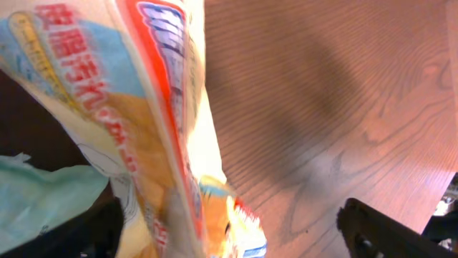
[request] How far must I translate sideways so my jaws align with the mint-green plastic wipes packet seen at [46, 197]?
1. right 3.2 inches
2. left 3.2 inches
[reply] 2
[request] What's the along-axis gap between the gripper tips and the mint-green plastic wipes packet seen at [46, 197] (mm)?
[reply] 8 millimeters
